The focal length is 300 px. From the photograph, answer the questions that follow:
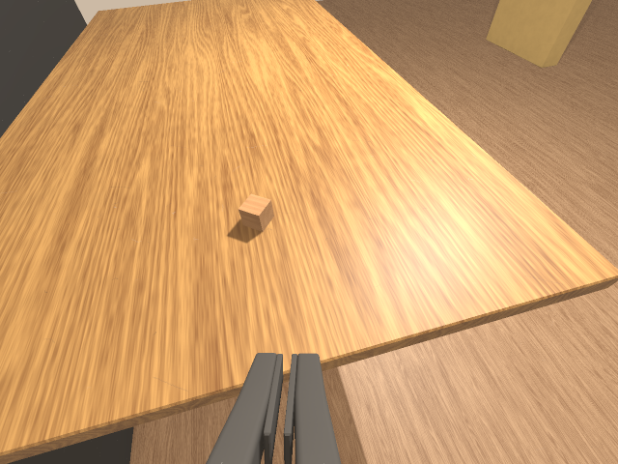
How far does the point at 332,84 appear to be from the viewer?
0.65 m

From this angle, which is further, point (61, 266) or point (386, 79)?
point (386, 79)

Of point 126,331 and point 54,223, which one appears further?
point 54,223

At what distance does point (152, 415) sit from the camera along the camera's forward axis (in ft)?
0.86

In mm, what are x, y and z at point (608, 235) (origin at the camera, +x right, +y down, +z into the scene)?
(1286, 14, 1277)

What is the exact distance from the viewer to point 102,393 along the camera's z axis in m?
0.27

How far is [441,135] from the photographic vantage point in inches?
19.88

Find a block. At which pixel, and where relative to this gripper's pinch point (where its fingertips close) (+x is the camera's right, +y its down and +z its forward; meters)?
(256, 212), offset (-0.055, -0.081, 0.237)

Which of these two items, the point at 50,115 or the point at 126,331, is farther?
the point at 50,115

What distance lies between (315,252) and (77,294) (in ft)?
0.89

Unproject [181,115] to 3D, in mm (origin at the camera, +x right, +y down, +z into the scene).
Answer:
(-254, -231, 590)

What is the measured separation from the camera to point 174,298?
0.33 m

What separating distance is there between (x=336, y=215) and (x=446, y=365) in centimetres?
83.8

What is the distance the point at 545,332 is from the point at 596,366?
0.15 metres

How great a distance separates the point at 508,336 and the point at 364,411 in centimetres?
56.0

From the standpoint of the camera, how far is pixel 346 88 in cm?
63.5

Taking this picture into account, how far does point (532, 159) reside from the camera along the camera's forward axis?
1.63 metres

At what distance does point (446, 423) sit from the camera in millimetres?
865
